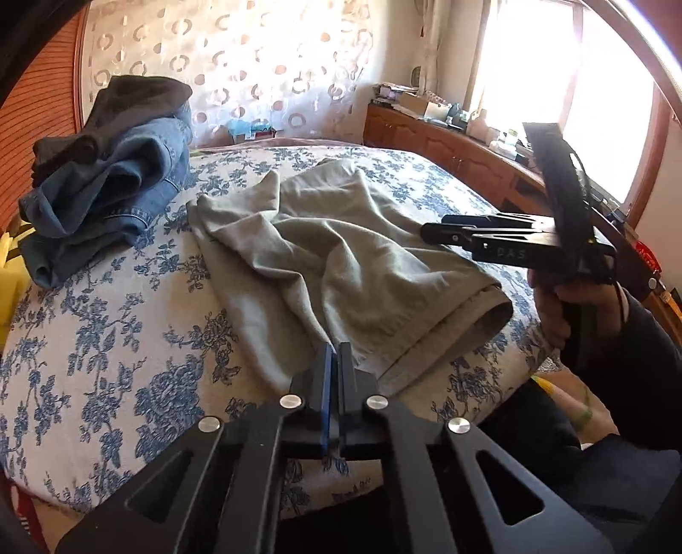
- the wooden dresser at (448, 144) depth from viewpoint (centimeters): 138.0
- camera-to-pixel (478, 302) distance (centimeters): 14.9
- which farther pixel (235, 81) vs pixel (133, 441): pixel (235, 81)
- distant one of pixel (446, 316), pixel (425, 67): pixel (425, 67)
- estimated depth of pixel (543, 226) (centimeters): 17.1
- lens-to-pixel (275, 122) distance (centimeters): 175.6
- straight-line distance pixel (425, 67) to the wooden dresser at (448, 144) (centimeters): 91.4
